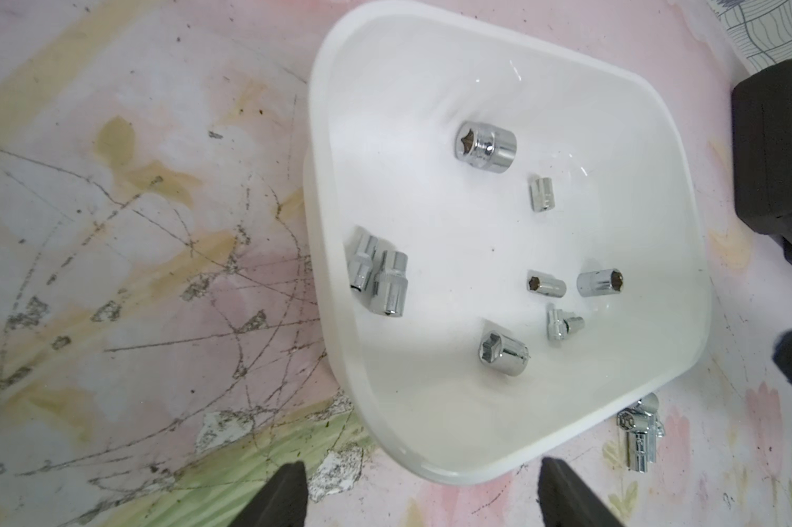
[INFO] the small socket at (595,284) L/R of the fingertips: right
[INFO] end effector advance needed to reach the small socket at (595,284) (inches): 6.4
